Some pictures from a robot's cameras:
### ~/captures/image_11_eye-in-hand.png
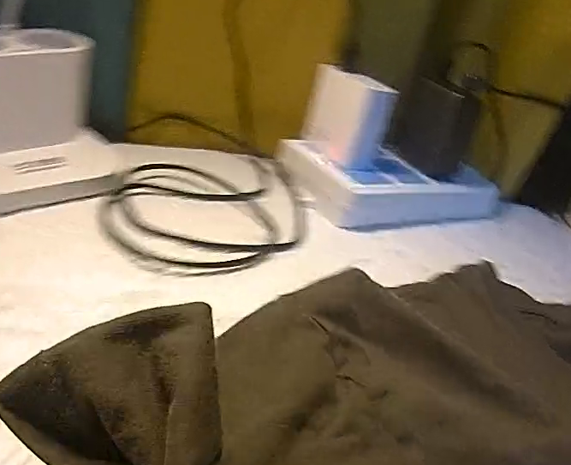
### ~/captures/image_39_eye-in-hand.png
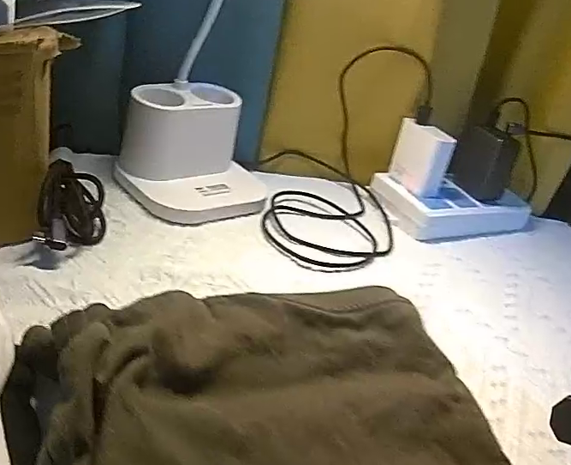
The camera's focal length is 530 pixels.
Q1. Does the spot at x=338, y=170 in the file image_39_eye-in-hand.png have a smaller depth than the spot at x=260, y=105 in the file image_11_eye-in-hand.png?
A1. no

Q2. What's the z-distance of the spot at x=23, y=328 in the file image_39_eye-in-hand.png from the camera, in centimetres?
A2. 24.2 cm

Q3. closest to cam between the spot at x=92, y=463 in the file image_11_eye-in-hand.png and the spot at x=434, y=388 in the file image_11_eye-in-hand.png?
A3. the spot at x=92, y=463 in the file image_11_eye-in-hand.png

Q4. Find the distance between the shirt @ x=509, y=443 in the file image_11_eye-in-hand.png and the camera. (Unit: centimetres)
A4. 18.1 cm

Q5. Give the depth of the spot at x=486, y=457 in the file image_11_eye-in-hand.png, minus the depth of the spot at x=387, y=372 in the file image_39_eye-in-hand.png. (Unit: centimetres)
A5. -8.8 cm

